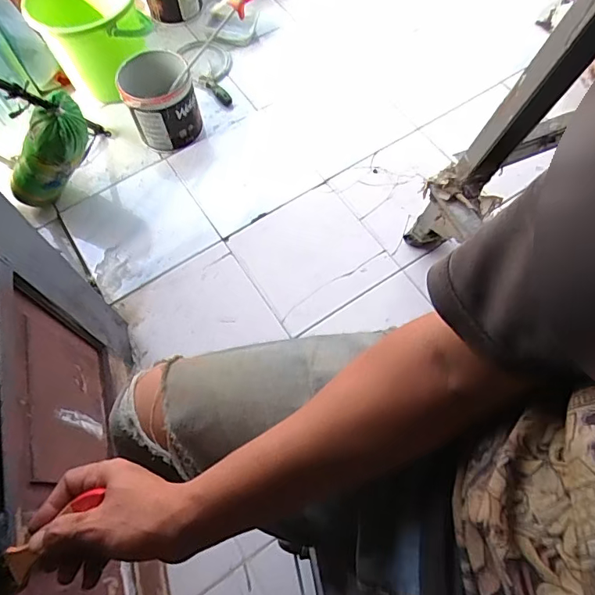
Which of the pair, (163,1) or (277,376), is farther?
(163,1)

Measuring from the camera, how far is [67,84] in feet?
4.441

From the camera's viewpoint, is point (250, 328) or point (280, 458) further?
point (250, 328)

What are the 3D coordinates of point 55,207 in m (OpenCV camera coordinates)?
(-0.610, -0.227, 1.188)

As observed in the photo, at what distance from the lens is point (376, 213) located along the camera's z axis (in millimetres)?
1103

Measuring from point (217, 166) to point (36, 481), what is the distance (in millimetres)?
991

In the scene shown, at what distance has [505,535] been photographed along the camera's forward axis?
26.5 centimetres

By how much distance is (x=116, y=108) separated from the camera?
132.9 cm

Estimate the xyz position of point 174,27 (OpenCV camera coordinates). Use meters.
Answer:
(-0.385, -0.848, 1.473)

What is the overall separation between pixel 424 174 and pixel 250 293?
517mm

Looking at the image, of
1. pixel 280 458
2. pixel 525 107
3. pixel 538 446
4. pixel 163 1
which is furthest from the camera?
pixel 163 1

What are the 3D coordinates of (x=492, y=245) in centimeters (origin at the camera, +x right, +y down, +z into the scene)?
(10.0, -2.7, 24.5)

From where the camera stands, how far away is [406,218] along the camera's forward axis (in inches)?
43.25

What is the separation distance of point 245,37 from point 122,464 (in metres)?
1.363

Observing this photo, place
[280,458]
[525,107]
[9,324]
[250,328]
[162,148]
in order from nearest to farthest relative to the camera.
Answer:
[280,458] → [9,324] → [525,107] → [250,328] → [162,148]

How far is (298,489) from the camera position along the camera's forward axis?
32.6cm

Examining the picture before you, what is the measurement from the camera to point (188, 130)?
1.204 meters

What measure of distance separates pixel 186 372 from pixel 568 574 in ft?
1.096

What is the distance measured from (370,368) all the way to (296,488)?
0.096m

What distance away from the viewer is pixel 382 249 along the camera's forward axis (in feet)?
3.513

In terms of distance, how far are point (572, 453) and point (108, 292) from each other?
1.017 metres

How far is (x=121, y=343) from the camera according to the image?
3.182 feet

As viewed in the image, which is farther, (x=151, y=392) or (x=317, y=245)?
(x=317, y=245)
